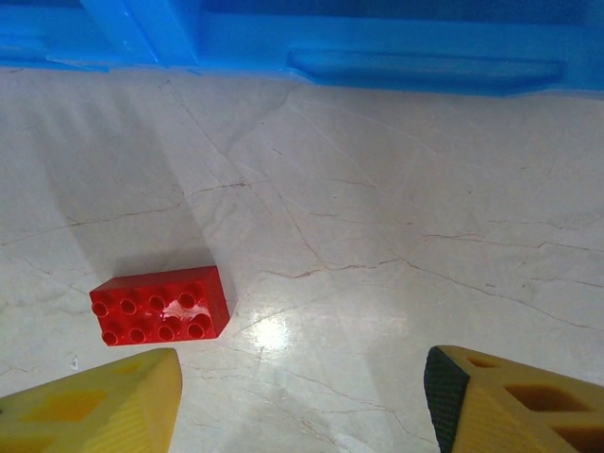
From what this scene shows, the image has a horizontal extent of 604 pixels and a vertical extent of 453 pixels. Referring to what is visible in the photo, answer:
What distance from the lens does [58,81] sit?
180mm

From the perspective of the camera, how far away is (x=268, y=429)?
0.704 feet

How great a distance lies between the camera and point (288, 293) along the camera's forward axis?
189mm

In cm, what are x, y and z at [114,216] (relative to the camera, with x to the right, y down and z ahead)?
(-9.6, -0.6, 19.4)

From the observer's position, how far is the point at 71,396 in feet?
0.228

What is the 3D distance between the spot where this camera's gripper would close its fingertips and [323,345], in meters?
0.105

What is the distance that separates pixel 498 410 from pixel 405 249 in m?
0.114

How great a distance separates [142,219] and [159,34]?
11.1 centimetres

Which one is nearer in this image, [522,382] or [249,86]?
[522,382]

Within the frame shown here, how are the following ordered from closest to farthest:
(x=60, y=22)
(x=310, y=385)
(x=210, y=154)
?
(x=60, y=22), (x=210, y=154), (x=310, y=385)

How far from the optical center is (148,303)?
0.581 ft

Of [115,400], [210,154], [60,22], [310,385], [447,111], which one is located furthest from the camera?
[310,385]

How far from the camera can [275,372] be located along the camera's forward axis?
203mm

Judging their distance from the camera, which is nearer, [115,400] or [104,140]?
[115,400]

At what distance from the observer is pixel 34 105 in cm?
18.5

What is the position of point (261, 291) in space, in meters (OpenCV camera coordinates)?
(-0.018, 0.033, 0.191)

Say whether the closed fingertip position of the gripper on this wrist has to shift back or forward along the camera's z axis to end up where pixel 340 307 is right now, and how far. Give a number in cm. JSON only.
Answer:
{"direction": "forward", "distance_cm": 9.3}

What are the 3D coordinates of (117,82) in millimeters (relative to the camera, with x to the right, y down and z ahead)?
(-86, -69, 175)

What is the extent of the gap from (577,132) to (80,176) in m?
0.230

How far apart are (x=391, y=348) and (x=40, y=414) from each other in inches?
6.16

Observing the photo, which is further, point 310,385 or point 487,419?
point 310,385

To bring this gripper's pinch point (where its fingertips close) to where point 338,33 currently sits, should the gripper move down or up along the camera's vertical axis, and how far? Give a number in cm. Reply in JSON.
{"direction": "up", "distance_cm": 9.0}

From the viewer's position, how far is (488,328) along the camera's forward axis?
0.577ft

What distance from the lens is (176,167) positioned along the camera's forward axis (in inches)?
7.14

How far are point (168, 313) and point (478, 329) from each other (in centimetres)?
15.0

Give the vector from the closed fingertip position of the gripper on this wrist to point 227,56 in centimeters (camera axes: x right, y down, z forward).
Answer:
(-2.2, -8.6, 1.6)

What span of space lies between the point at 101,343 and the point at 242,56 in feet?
0.626
